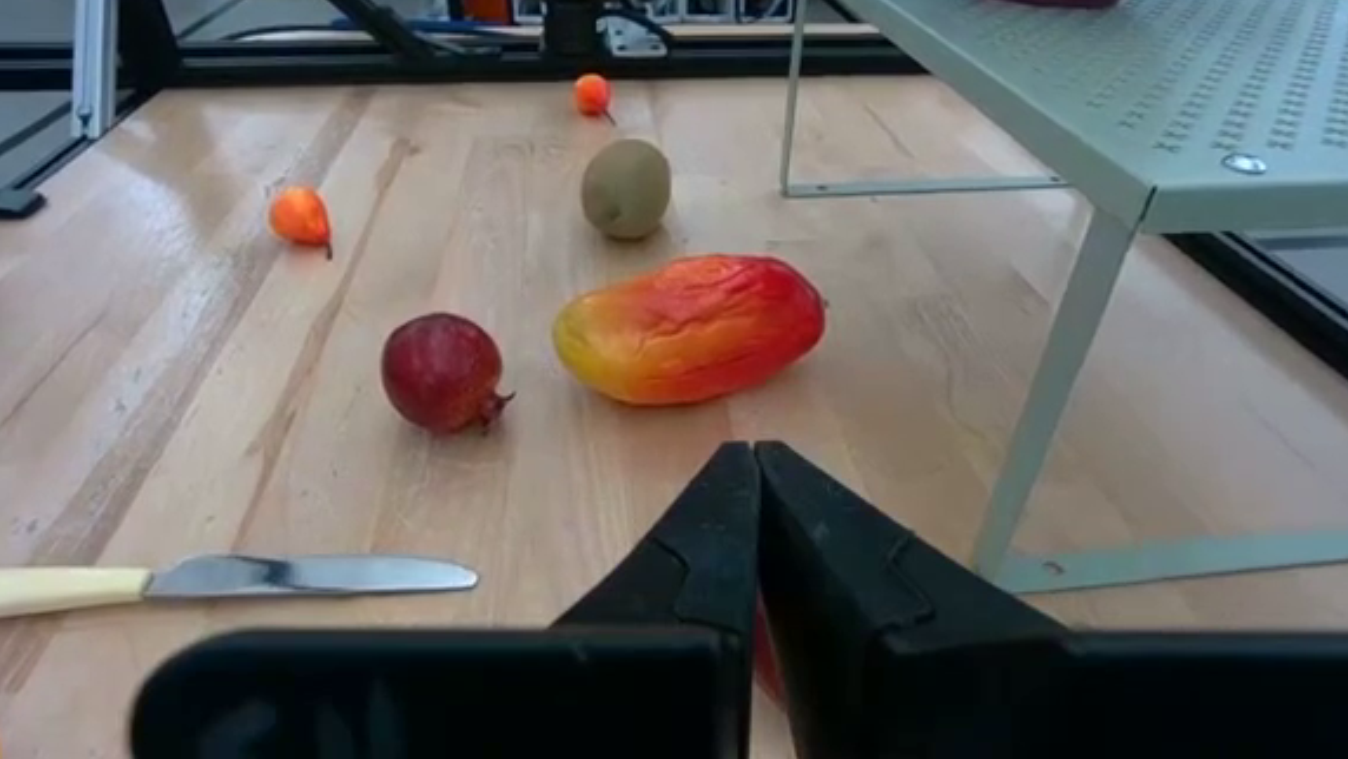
| the fruit at (675, 338) max extent | 12cm. |
| depth reading for the knife | 25cm. |
| the fruit at (675, 338) width, estimated | 6cm. |
| the knife at (8, 592) → the fruit at (675, 338) length | 25cm. |
